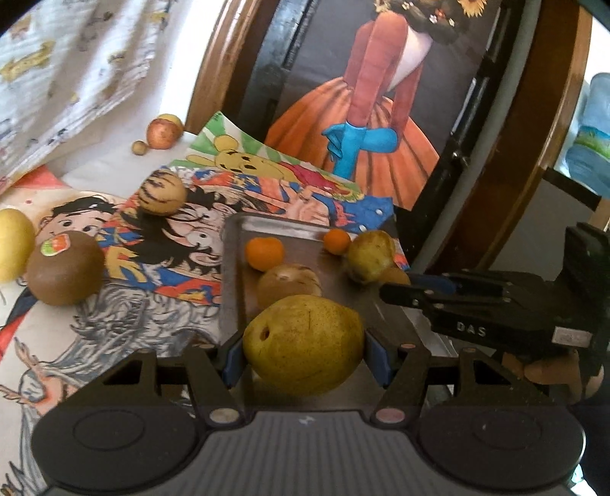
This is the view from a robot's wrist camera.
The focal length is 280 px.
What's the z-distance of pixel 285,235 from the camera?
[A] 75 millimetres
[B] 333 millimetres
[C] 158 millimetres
B

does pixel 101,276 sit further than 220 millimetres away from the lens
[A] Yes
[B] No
B

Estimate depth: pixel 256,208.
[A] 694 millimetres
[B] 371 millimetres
B

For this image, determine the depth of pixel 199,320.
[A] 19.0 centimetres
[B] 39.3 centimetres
A

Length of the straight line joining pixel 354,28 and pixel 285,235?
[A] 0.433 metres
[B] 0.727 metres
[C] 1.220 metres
B

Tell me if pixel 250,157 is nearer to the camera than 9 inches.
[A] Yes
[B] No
B

